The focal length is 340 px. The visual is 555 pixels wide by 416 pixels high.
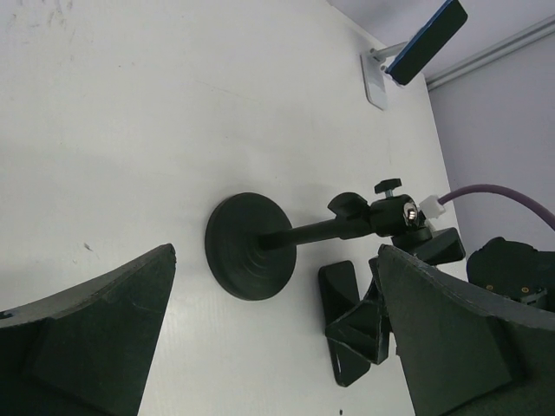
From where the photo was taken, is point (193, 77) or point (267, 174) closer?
point (193, 77)

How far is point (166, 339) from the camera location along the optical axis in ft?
0.909

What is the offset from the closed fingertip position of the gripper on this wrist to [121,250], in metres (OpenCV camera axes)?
(-0.123, 0.013, 0.119)

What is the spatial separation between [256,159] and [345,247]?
182 mm

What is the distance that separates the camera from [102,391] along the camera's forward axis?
89 mm

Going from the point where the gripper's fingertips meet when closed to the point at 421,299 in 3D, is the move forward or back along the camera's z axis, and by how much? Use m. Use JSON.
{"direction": "back", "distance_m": 0.046}

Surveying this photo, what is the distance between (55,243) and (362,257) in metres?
0.383

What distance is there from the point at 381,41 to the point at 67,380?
0.811 meters

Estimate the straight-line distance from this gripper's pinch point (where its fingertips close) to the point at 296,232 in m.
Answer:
0.157

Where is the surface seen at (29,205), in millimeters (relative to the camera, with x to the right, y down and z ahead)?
(-173, -5, 232)

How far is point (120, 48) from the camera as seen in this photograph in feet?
0.997

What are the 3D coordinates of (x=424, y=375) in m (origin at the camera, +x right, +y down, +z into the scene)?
(0.044, 0.049, 0.102)

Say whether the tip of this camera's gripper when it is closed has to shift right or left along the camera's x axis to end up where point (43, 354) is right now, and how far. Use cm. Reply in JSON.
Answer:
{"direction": "left", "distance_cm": 4.6}

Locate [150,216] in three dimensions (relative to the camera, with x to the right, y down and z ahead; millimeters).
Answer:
(-111, 2, 291)

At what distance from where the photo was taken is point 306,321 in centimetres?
39.2

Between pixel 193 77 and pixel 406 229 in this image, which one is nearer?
pixel 406 229

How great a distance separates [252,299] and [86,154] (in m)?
0.195

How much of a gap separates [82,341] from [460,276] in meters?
0.804

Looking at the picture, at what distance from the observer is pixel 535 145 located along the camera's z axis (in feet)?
2.452

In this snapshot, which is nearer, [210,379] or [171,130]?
[210,379]

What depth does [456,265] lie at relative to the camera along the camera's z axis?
744 millimetres

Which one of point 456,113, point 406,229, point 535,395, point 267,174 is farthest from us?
point 456,113

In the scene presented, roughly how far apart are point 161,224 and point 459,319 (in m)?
0.260

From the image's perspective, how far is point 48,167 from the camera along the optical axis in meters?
0.245

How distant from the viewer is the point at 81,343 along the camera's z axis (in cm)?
8.0

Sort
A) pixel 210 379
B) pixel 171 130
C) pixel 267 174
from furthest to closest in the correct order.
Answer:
pixel 267 174 > pixel 171 130 > pixel 210 379

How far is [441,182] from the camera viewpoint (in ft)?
2.605
